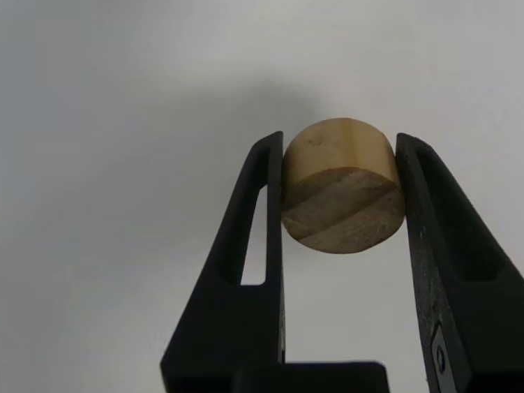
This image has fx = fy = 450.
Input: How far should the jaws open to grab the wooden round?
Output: Approx. 3.0 cm.
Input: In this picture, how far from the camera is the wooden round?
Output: Approx. 11.7 cm.
